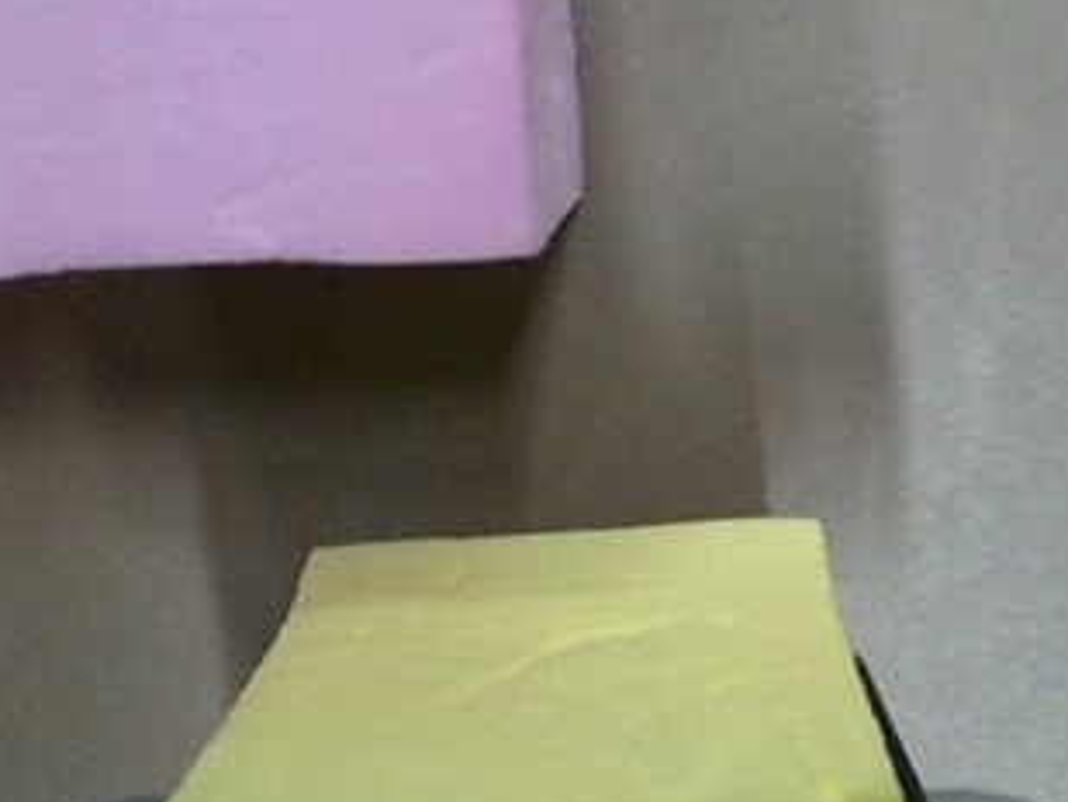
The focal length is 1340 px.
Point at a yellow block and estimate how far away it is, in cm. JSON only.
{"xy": [530, 786], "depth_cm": 11.1}
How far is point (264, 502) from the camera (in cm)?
18.4
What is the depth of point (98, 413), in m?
0.183
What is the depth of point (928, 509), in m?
0.184
